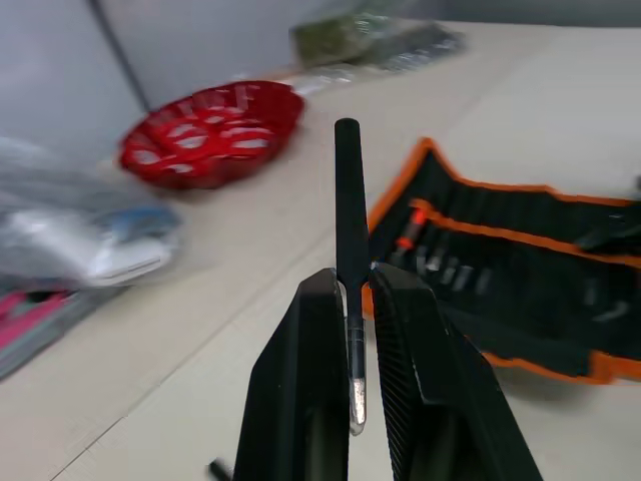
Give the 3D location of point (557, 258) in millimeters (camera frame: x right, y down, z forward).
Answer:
(174, 14, 288)

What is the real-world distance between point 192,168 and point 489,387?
438 millimetres

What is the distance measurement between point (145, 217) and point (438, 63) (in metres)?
0.499

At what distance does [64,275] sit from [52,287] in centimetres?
1.5

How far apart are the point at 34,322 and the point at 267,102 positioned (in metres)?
0.374

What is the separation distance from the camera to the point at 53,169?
0.341 meters

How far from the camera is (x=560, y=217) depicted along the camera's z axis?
1.031ft

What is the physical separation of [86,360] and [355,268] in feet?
1.014

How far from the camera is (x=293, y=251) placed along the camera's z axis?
1.183 ft

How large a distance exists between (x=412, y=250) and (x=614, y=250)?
0.145m

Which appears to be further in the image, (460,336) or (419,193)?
(419,193)

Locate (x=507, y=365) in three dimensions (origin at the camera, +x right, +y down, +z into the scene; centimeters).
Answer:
(10.3, 7.0, 21.6)

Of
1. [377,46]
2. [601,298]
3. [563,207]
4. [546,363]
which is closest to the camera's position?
[546,363]

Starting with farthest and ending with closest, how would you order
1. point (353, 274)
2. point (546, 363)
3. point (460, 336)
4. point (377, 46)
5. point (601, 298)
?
point (377, 46)
point (601, 298)
point (546, 363)
point (353, 274)
point (460, 336)

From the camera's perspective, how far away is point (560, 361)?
0.210 meters

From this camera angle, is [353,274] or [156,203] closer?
[353,274]

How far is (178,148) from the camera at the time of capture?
500 millimetres

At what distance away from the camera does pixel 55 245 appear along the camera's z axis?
30.8 centimetres

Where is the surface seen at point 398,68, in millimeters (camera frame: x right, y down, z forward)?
(118, -259, 601)

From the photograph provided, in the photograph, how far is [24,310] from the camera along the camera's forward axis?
0.333 metres

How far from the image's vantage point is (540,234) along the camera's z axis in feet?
1.005

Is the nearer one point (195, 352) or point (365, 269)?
point (365, 269)

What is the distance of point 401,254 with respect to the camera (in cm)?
30.6
